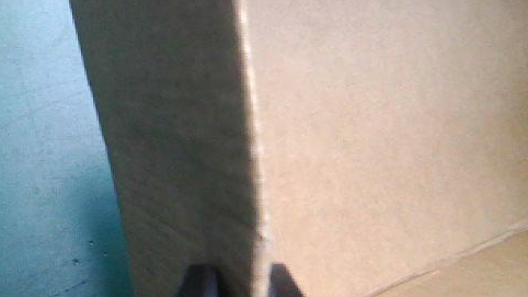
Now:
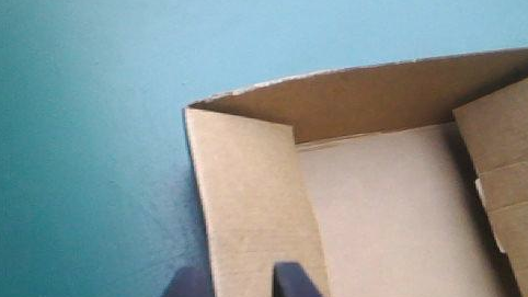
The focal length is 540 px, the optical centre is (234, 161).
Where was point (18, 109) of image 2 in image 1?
out of view
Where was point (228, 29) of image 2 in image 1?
out of view
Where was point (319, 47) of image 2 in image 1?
out of view
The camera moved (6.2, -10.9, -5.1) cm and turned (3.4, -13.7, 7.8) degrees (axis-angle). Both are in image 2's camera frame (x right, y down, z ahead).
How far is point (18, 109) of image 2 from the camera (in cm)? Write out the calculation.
In image 1: out of view, so can't triangulate
Depth: about 46.1 cm
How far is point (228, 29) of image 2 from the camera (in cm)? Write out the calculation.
In image 1: out of view, so can't triangulate
Depth: about 49.2 cm
